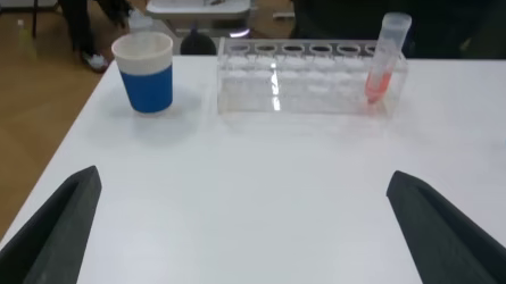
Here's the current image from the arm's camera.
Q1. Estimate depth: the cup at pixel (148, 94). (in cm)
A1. About 48 cm from the camera.

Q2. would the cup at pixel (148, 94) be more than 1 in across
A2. yes

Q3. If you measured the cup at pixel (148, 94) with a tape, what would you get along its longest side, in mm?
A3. It comes to about 104 mm.

